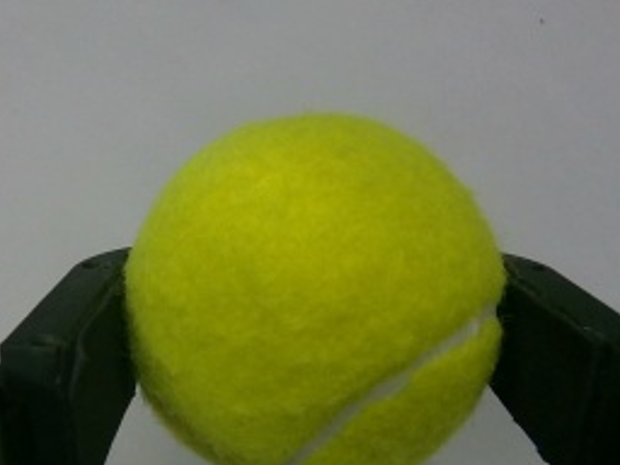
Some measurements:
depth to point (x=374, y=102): 22.4 centimetres
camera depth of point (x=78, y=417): 6.6 centimetres
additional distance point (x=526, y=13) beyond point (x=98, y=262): 16.1 centimetres
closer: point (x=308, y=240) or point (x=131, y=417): point (x=308, y=240)
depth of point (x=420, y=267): 7.4 centimetres
